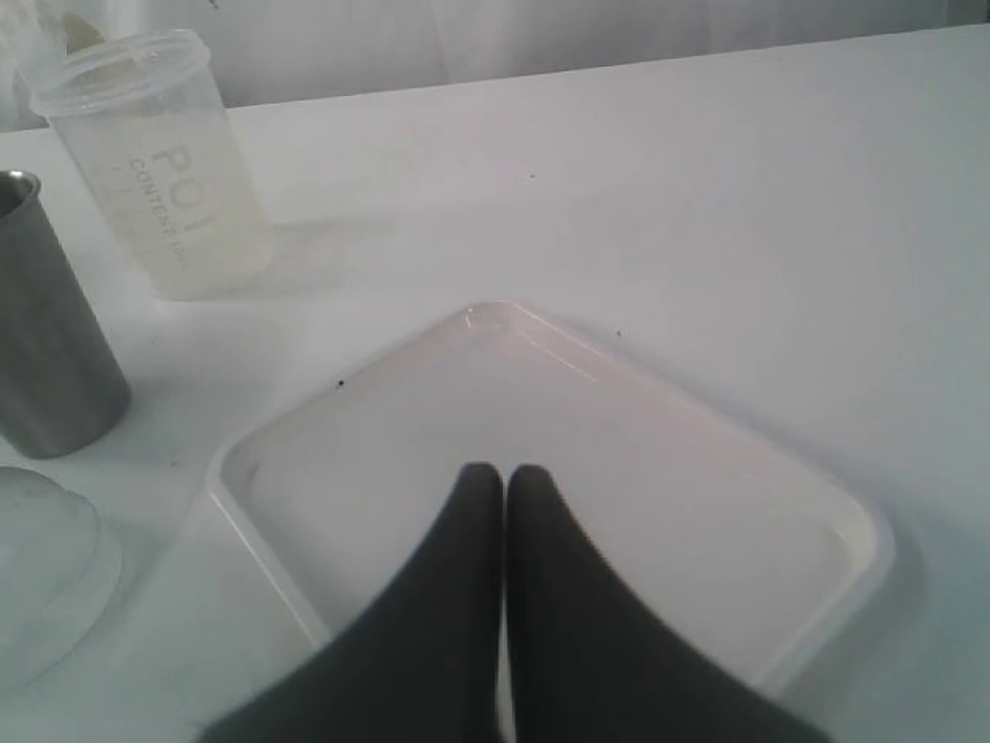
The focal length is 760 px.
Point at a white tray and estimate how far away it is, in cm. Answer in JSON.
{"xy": [859, 534], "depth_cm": 27.9}
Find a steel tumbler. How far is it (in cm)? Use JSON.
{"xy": [47, 342], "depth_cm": 35.5}
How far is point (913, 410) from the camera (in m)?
0.327
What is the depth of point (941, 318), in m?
0.370
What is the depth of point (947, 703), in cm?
23.3
